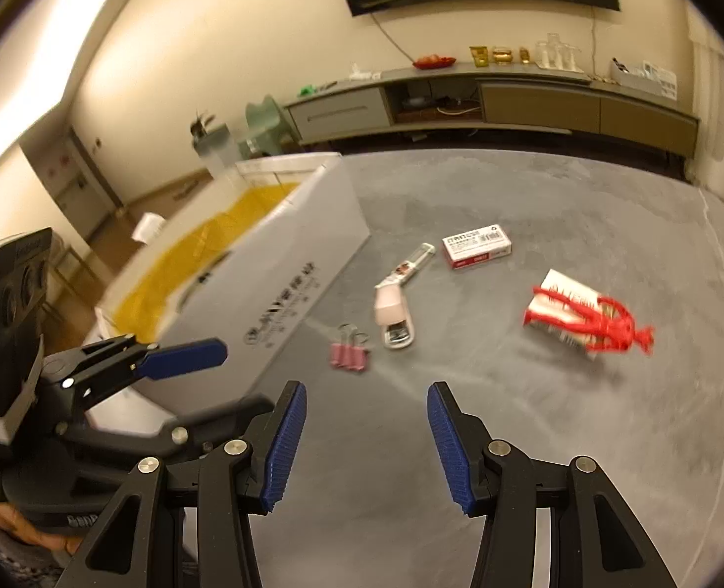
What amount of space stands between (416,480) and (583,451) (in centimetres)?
13.2

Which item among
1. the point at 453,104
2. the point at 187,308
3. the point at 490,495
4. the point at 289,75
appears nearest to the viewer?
the point at 490,495

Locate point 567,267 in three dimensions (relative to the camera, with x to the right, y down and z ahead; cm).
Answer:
(21.7, -3.1, 27.0)

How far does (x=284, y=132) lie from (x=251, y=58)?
2.231 feet

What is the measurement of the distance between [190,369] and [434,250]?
273 millimetres

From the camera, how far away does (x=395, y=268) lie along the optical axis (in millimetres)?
343

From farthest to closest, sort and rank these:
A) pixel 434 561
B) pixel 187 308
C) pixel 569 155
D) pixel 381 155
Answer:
1. pixel 569 155
2. pixel 381 155
3. pixel 187 308
4. pixel 434 561

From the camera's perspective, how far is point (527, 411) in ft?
0.655

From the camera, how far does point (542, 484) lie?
61 mm

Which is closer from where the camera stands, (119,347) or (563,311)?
(119,347)

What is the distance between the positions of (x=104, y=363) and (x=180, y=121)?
3250 millimetres

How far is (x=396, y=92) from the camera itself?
1.411m

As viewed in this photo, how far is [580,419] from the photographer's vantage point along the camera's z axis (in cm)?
17.7

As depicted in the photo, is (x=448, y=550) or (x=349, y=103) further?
(x=349, y=103)

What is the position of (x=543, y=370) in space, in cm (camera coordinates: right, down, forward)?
(15.1, 6.2, 21.5)

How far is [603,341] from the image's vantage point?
0.598ft

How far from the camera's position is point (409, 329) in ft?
0.903

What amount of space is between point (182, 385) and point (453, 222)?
13.70 inches

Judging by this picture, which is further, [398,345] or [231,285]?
[398,345]

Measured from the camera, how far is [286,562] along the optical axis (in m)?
0.168

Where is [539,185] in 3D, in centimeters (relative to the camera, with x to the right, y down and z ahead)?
(25.6, -16.1, 36.9)

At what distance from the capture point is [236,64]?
166.9cm

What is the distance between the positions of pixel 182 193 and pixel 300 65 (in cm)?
191.8
